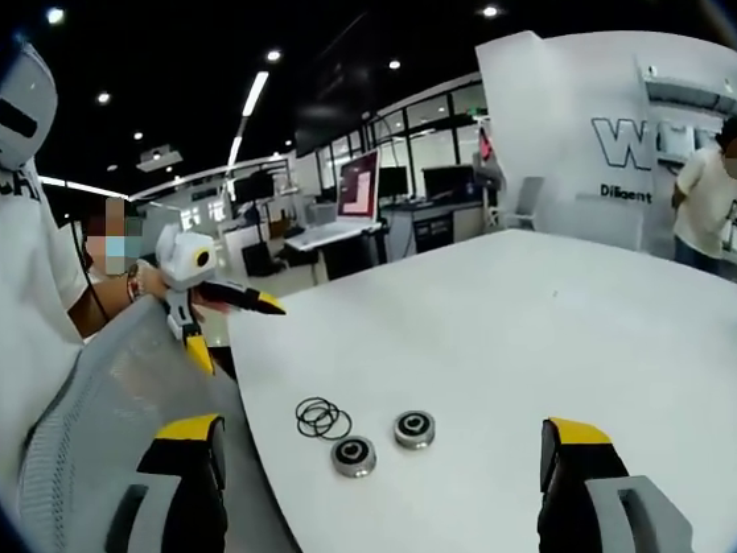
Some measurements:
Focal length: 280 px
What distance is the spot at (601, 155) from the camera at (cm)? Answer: 148.7 cm.
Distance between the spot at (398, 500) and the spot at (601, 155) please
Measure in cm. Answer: 252.8 cm.
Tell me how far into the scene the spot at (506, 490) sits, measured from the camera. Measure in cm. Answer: 16.3 cm.
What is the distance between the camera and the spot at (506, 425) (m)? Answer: 0.234 m.
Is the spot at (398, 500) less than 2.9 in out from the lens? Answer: No.
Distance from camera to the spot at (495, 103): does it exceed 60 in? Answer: Yes.
